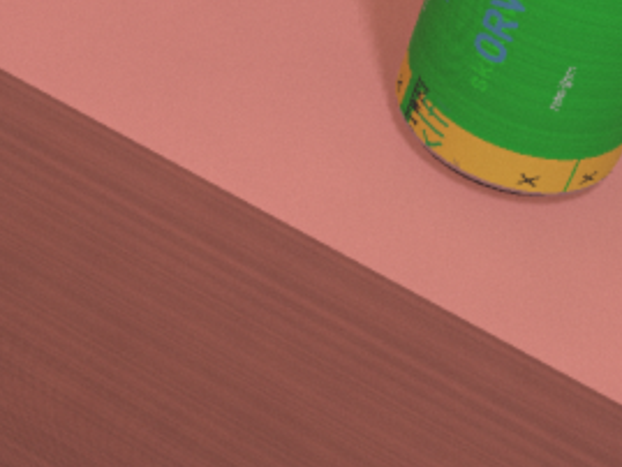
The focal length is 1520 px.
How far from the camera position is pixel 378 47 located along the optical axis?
0.365m

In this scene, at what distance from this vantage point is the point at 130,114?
0.327 metres

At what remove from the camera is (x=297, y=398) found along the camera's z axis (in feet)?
1.124

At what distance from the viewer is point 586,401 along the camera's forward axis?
30.4cm
